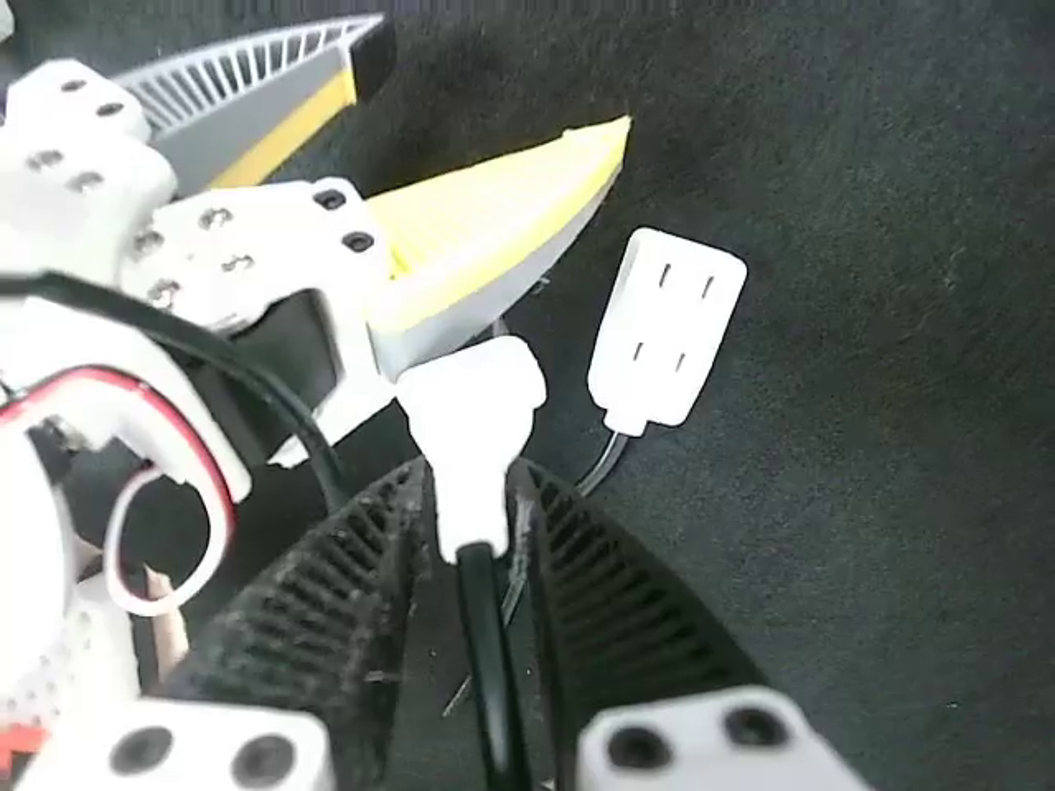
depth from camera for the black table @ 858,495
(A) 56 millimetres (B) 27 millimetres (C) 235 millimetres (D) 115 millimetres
(C) 235 millimetres
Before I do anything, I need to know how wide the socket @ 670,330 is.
32 millimetres.
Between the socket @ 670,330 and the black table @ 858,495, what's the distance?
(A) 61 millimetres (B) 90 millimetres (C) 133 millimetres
(B) 90 millimetres
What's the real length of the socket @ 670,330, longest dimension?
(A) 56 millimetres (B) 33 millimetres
(A) 56 millimetres
